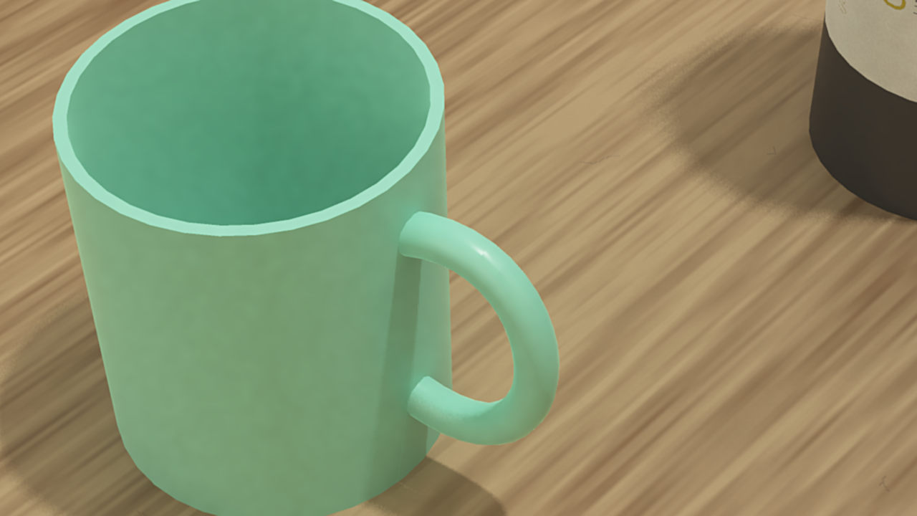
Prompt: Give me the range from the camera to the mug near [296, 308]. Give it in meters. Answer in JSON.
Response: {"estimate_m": 0.394}

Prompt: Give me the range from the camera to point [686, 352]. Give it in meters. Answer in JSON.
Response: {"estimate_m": 0.480}

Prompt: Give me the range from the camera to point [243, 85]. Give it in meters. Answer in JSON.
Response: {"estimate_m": 0.454}

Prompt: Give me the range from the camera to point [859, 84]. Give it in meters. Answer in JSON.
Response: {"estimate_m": 0.499}

